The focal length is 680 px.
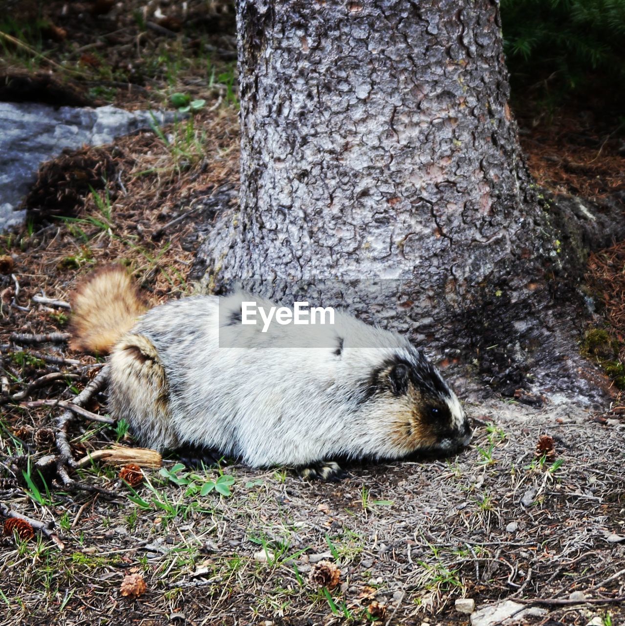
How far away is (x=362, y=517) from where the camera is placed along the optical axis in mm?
3402

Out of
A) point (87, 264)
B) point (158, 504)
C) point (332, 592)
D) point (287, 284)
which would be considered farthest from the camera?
point (87, 264)

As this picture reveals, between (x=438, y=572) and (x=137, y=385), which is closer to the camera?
(x=438, y=572)

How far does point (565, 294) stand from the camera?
14.0ft

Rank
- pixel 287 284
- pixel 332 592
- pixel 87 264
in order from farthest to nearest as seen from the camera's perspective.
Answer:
pixel 87 264, pixel 287 284, pixel 332 592

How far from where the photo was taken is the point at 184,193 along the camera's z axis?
5762 mm

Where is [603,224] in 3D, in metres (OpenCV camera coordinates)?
(2.13, -0.65, 5.01)

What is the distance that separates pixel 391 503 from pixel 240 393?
1.09 meters

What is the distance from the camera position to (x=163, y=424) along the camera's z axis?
4.12m

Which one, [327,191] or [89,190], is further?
[89,190]

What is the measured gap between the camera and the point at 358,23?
356 centimetres

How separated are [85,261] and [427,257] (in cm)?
290

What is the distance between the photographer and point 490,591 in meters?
2.84

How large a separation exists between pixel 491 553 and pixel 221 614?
3.94ft

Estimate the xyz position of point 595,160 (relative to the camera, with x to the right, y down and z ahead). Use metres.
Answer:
(2.31, -1.24, 5.57)

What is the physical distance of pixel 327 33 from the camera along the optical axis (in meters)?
3.60

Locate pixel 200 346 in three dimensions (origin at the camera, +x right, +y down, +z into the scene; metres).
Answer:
(-0.68, 0.20, 4.16)

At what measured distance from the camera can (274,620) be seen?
2.85 metres

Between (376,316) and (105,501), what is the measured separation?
1836 mm

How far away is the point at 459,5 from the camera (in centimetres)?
363

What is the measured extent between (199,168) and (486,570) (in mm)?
4175

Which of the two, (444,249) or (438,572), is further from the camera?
(444,249)

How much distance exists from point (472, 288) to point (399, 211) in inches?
25.5
